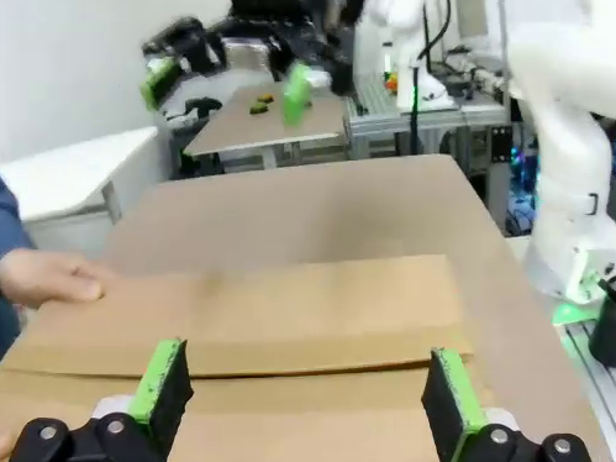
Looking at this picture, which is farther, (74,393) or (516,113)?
(516,113)

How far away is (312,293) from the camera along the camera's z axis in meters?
0.319

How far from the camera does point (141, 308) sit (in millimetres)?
329

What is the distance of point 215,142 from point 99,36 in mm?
1289

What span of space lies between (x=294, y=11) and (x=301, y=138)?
1.269 meters

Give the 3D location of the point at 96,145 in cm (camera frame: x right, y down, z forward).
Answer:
(-67.5, -28.1, 131.6)

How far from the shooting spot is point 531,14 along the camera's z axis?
1.470 meters

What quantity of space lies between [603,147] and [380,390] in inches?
19.66

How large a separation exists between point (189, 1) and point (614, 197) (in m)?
2.861

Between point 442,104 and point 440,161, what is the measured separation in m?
0.885

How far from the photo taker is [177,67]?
0.917ft

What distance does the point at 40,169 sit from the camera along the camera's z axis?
3.917 feet

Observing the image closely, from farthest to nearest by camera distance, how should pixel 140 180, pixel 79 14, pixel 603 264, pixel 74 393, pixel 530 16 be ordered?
pixel 140 180 > pixel 79 14 > pixel 530 16 > pixel 603 264 > pixel 74 393

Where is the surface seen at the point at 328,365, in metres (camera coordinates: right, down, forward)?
(0.013, 0.079, 0.256)

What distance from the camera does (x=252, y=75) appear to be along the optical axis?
10.156 feet

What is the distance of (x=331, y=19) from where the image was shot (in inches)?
13.67

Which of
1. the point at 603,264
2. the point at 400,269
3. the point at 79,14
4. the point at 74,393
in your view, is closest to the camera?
the point at 74,393

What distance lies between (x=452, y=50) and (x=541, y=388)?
2407 millimetres

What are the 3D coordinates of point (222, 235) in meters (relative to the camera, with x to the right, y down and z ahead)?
(-0.123, 0.006, 0.639)

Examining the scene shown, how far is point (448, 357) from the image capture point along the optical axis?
0.137m

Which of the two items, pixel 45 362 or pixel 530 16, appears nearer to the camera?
pixel 45 362

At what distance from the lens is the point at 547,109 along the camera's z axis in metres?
0.542

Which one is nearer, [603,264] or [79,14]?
[603,264]
